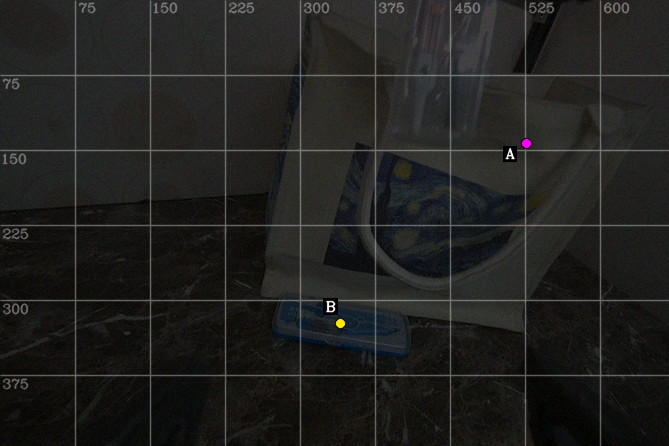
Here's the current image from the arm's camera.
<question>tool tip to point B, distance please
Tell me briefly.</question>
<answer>Looks like 28.1 cm.</answer>
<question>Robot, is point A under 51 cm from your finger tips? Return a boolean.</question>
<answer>True</answer>
